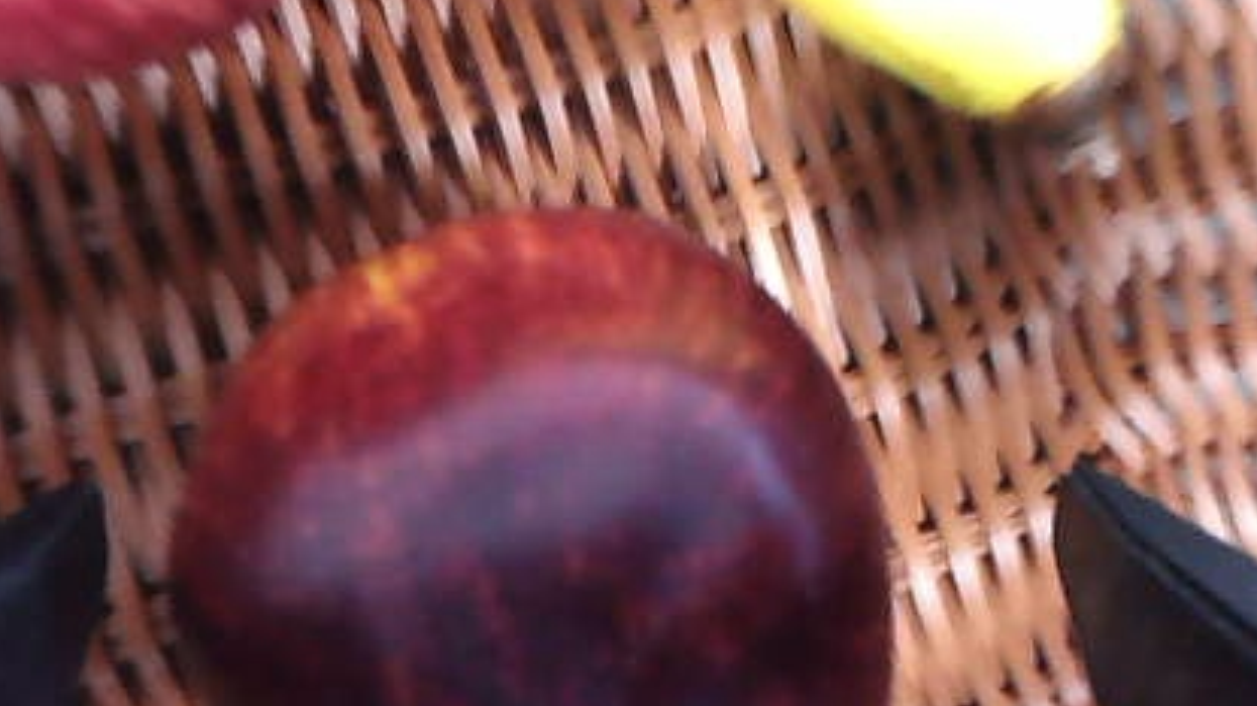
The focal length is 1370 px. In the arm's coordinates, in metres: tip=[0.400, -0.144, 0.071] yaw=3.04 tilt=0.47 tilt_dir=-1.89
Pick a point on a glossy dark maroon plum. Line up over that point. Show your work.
Glossy dark maroon plum: pixel (537, 559)
Going straight down, the gripper lands at: (597, 511)
Offset right in the image ≈ -0.008 m
Offset up in the image ≈ 0.000 m
Image right, in the arm's axes = (cos(yaw), sin(yaw)) = (cos(3.04), sin(3.04)) = (-0.995, 0.101)
Image up, in the arm's axes = (-sin(yaw), cos(yaw)) = (-0.101, -0.995)
Move = offset right · image right + offset up · image up = -0.008 · (-0.995, 0.101) + 0.000 · (-0.101, -0.995) = (0.008, -0.001) m
Target = tip + move = (0.400, -0.144) + (0.008, -0.001) = (0.408, -0.145) m
Distance to move = √(0.008² + (-0.001)²) = 0.008 m
Lined up before the move (within 0.02 m)? 0.008 < 0.02, so yes
